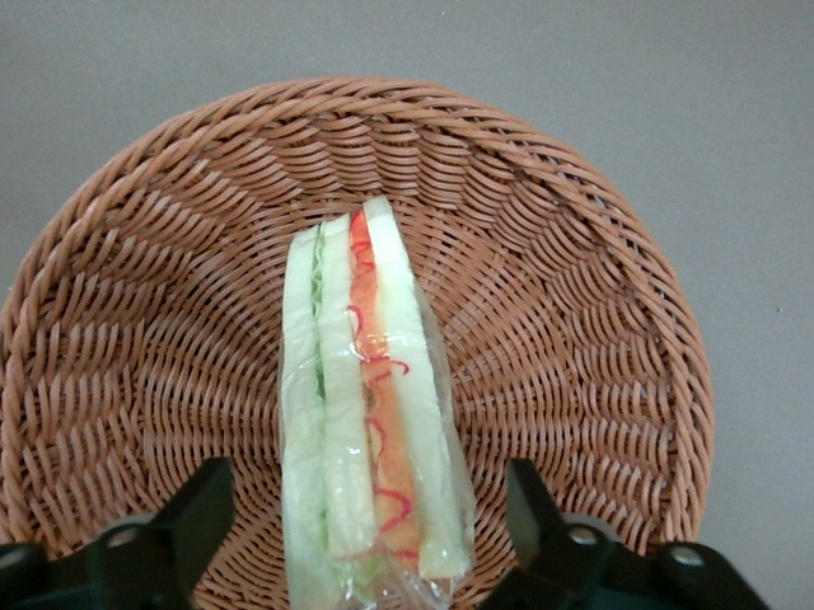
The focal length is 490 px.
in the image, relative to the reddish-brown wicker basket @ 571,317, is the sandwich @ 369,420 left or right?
Left.
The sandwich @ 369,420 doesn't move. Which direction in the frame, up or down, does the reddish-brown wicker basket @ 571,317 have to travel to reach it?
Down.
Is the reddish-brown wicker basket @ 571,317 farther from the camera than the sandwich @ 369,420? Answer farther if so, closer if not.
Farther.
